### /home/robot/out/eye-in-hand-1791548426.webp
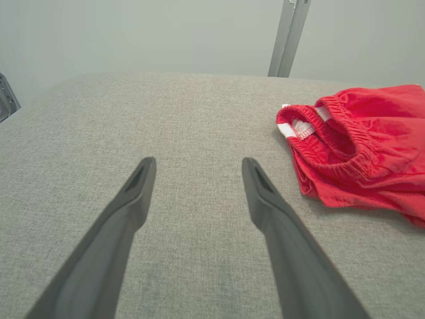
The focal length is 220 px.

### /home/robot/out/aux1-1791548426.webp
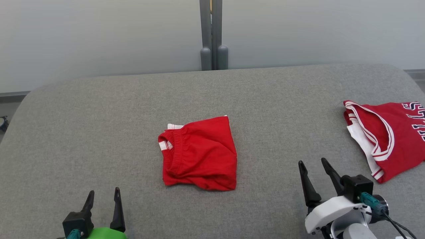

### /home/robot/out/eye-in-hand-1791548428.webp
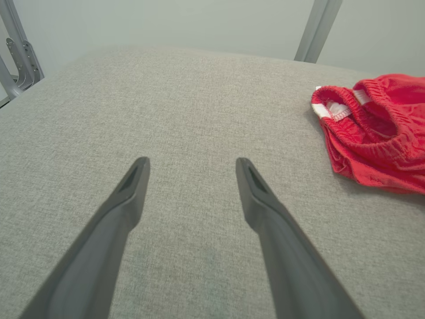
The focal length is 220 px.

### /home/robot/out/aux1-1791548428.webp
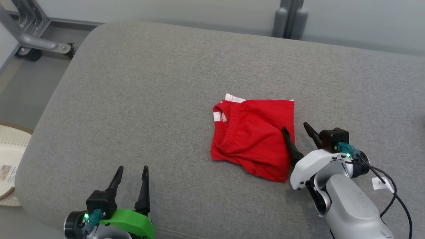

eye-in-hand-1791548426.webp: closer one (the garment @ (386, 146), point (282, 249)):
point (282, 249)
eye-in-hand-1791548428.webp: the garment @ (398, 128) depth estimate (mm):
178
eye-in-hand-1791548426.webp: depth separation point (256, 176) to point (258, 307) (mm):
52
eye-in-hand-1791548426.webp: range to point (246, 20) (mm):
621
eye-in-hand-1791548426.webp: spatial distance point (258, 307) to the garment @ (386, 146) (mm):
153
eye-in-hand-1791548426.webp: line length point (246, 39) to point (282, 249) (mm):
711
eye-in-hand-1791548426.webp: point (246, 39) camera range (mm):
655
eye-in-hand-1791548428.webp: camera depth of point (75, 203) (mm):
162
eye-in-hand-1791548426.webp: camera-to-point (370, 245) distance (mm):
177
